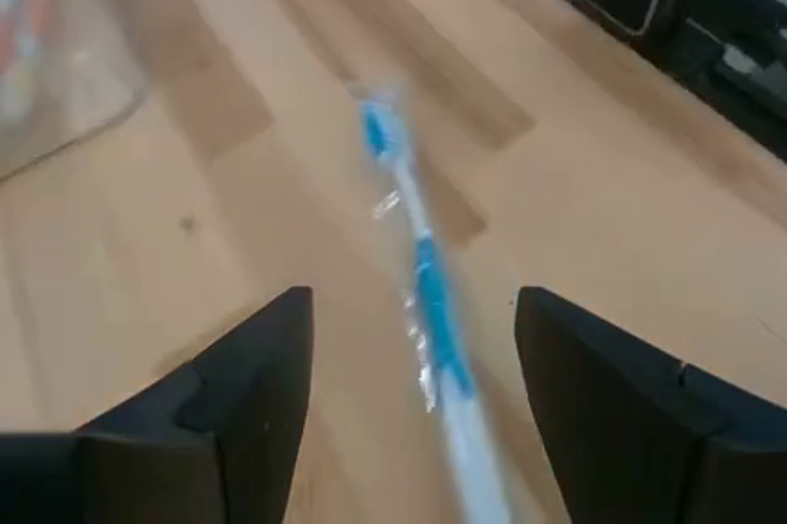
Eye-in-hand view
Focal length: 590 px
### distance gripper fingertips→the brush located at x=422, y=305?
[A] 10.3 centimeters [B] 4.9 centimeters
[A]

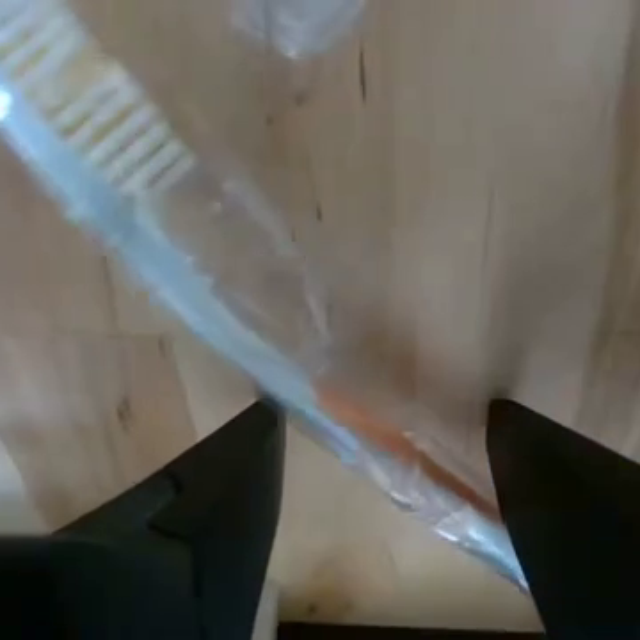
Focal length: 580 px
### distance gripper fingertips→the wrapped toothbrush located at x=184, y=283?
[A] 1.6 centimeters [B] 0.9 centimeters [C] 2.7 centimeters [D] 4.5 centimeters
[D]

